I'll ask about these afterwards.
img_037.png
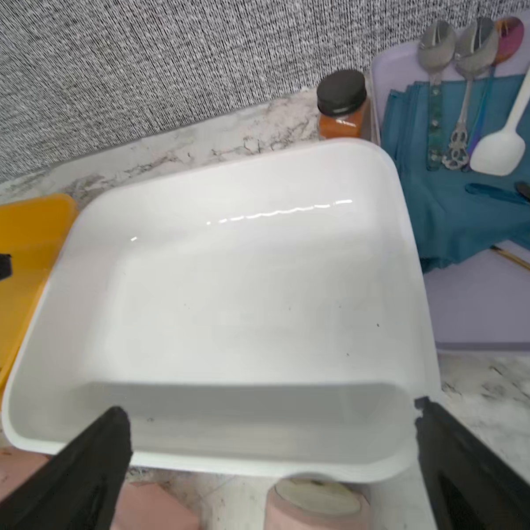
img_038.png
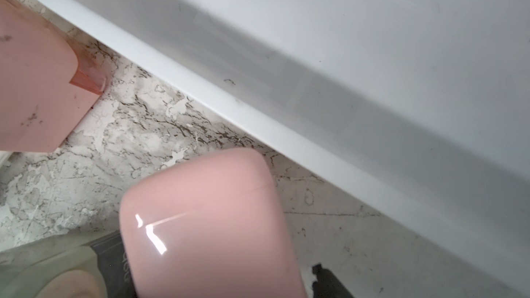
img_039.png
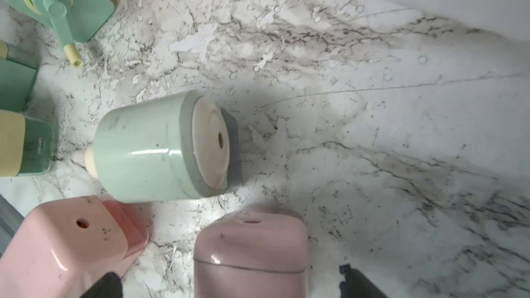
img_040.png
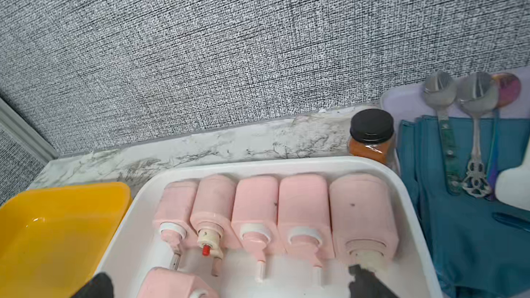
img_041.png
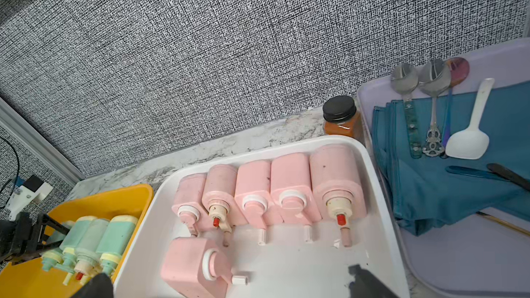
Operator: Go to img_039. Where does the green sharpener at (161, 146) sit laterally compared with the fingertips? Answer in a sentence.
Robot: In the left-right direction, the green sharpener at (161, 146) is displaced from the claw by 35 millimetres to the left.
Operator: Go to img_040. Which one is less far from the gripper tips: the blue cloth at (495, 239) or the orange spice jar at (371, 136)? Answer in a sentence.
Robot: Among the blue cloth at (495, 239) and the orange spice jar at (371, 136), the end effector's fingertips are closer to the orange spice jar.
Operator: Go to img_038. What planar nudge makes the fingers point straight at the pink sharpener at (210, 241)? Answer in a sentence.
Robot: Depth aside, aligning with the pink sharpener at (210, 241) needs a move of 6 millimetres to the left and 31 millimetres up.
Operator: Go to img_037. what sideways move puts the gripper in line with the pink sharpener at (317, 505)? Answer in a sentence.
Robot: The off-center distance of the pink sharpener at (317, 505) from the gripper centerline is 24 millimetres to the right.
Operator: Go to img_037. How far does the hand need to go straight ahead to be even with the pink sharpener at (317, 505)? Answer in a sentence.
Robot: The forward offset of the pink sharpener at (317, 505) from the gripper's fingertips along the gripper's axis is 25 millimetres.
